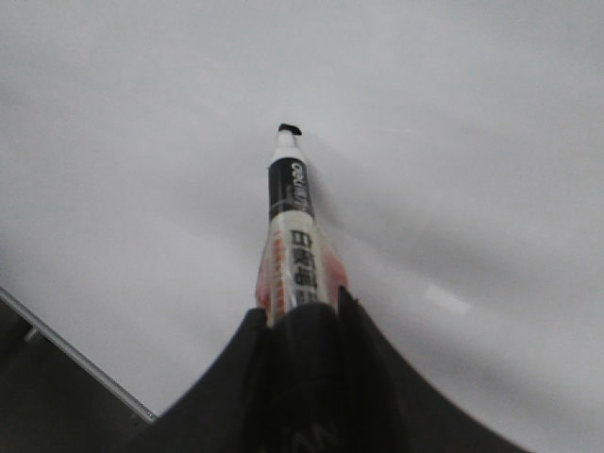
Of the pair the spot at x=394, y=163 and the marker @ x=293, y=236, the one farther out is the spot at x=394, y=163.
The z-distance from the camera to the spot at x=360, y=247 is 20.4cm.
The vector from the spot at x=215, y=389 to the marker @ x=293, y=236 has a length of 6.1cm.
When the spot at x=429, y=306 and the spot at x=215, y=389 are compared by distance to the camera, the closer is the spot at x=215, y=389.
